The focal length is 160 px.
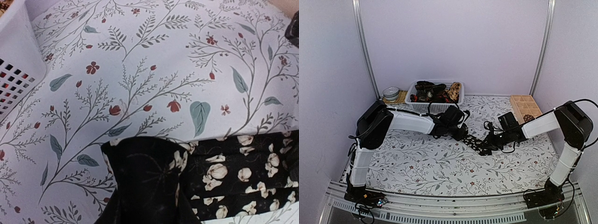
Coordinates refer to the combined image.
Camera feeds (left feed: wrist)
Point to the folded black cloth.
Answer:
[144,182]

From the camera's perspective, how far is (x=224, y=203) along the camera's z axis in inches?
4.09

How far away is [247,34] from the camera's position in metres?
0.168

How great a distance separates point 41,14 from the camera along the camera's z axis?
0.238 metres

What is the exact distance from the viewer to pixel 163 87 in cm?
15.2

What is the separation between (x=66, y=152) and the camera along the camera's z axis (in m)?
0.139

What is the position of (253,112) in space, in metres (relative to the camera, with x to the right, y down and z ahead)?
(0.104, 0.002, 0.135)

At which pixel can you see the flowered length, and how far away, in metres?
(243, 172), 0.108 metres

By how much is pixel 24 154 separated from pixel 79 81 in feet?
0.362

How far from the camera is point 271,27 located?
17.2cm

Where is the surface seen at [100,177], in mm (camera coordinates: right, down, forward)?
(-43, 60, 129)

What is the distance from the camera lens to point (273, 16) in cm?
18.1

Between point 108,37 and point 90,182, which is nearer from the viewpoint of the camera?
point 90,182

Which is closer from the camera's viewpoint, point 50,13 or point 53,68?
point 53,68

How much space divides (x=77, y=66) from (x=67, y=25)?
0.097 meters

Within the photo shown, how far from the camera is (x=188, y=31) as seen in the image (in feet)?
0.575

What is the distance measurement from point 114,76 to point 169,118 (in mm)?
72

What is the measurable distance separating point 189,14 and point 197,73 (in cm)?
9.9
